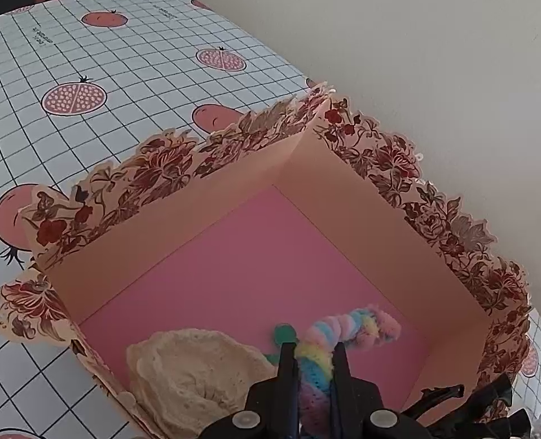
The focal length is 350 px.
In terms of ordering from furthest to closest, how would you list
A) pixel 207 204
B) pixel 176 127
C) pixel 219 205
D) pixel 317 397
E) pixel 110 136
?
pixel 176 127, pixel 110 136, pixel 219 205, pixel 207 204, pixel 317 397

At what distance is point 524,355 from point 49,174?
1.211 ft

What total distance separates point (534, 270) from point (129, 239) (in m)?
0.58

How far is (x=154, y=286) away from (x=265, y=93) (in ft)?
0.97

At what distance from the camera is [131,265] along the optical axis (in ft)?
0.66

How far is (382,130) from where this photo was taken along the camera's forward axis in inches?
9.29

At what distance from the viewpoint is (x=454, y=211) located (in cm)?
22.7

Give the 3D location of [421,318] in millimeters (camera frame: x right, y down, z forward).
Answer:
(135, 88, 281)

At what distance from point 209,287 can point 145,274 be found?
1.84 inches

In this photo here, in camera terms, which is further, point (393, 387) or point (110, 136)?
point (110, 136)

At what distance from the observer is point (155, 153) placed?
0.470 ft

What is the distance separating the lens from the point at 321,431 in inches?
3.48

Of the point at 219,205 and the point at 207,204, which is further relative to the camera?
the point at 219,205

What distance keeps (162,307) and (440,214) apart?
20.9cm

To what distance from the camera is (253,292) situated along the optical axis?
251mm

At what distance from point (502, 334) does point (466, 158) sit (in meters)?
0.34

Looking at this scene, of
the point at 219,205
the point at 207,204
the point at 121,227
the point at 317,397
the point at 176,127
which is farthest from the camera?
the point at 176,127

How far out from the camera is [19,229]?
0.21 metres

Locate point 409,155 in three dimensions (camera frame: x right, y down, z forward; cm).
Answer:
(9.8, -4.8, 23.1)

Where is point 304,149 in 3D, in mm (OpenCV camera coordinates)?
(27, -59, 285)

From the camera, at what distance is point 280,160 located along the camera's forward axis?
0.942ft

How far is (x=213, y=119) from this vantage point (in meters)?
0.36
